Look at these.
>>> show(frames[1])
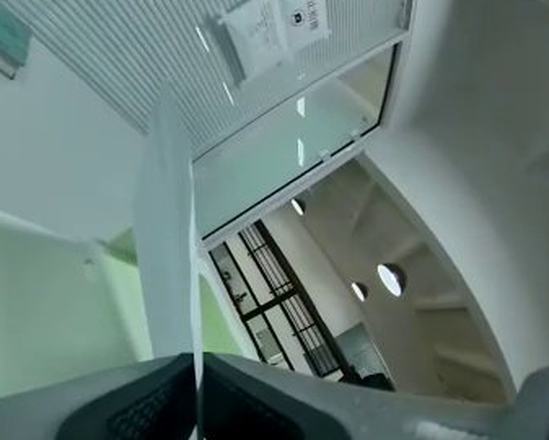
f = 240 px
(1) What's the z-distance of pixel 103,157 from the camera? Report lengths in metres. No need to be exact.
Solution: ~0.42 m
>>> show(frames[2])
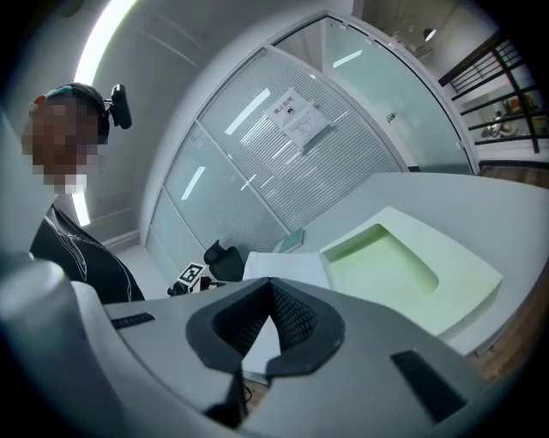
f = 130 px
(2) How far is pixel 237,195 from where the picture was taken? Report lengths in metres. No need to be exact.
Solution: ~1.24 m
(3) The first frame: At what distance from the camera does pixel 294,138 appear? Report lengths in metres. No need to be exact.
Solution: ~1.79 m
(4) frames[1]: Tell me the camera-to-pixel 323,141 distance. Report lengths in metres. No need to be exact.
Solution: ~2.02 m
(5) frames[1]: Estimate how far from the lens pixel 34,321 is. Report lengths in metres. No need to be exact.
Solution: ~0.12 m
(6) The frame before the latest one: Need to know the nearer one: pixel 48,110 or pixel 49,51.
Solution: Pixel 48,110
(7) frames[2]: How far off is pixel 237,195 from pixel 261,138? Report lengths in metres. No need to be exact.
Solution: ~0.58 m
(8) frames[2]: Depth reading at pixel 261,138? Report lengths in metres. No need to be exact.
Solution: ~1.03 m
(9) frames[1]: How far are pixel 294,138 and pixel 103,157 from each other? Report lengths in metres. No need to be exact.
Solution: ~1.52 m
